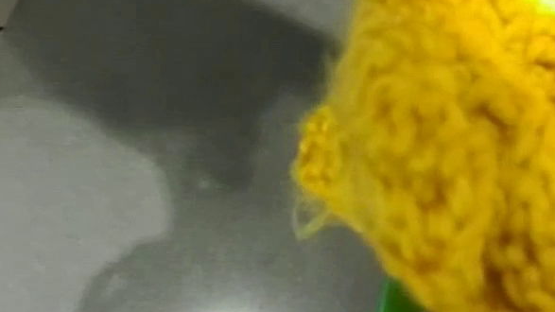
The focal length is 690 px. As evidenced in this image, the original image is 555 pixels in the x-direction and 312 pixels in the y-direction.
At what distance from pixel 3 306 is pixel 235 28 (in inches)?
6.31

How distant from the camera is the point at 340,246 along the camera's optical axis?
0.812ft

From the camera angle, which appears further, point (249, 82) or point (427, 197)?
point (249, 82)

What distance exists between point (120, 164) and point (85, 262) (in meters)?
0.044

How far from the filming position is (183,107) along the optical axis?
0.278m

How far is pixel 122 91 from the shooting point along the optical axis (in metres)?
0.291

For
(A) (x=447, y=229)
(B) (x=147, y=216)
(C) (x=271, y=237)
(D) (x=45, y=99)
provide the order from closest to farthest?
(A) (x=447, y=229) → (C) (x=271, y=237) → (B) (x=147, y=216) → (D) (x=45, y=99)

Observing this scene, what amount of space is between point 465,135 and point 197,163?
0.167 metres

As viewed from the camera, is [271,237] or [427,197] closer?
[427,197]

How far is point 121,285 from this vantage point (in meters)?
0.291

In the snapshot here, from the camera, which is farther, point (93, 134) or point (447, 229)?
point (93, 134)

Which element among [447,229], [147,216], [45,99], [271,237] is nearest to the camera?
[447,229]

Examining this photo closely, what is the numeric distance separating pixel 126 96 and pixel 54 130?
38 millimetres

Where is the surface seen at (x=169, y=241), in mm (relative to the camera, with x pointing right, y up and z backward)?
(-41, -34, -281)

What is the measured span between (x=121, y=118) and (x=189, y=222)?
0.165 ft

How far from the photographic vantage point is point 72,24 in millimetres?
302

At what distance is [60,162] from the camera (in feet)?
0.998

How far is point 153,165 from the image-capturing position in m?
0.284

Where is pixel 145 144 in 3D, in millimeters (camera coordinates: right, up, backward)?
(-51, 4, -286)

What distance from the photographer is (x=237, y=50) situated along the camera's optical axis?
0.876ft

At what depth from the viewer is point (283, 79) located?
0.848ft

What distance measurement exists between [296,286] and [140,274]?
6.8 cm

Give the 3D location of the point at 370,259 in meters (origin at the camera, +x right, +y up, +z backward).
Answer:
(0.033, -0.037, -0.242)
